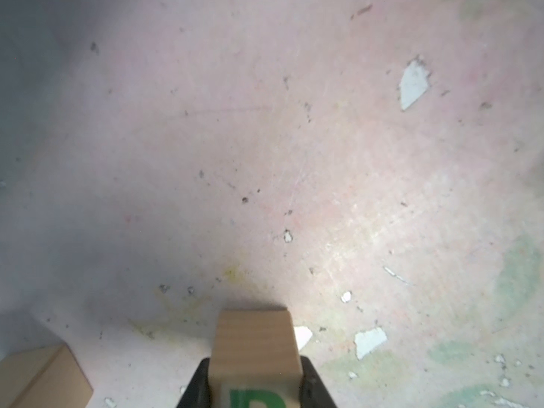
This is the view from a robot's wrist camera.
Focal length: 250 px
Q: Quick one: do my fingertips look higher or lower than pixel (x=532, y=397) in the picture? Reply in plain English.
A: The fingertips are higher in the picture.
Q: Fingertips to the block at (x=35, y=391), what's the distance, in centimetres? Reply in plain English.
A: Right now, the block at (x=35, y=391) is 7.7 centimetres from the gripper tips.
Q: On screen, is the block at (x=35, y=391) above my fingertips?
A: No.
